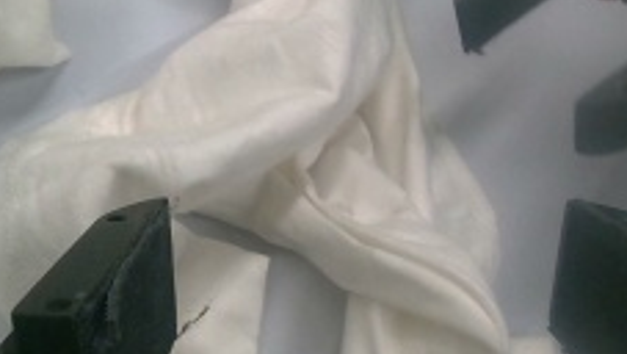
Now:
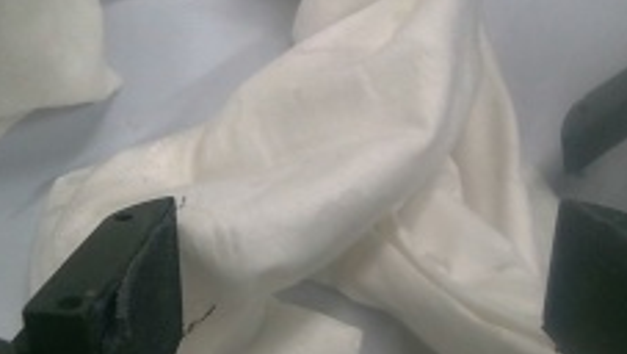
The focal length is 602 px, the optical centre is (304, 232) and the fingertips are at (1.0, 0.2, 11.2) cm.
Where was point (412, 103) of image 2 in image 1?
[318, 67]
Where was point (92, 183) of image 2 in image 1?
[37, 132]
